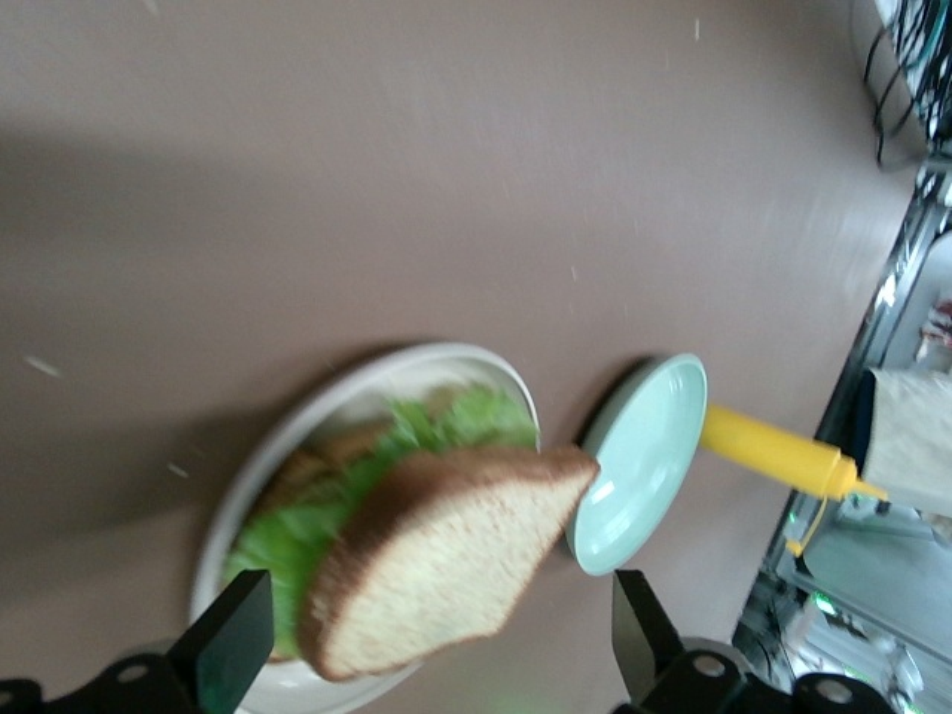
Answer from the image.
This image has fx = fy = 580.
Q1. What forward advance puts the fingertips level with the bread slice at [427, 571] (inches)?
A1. 2.1 inches

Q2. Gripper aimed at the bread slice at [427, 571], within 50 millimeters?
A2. yep

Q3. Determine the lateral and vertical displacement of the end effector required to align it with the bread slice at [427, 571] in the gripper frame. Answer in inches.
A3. left: 0.4 inches, down: 0.8 inches

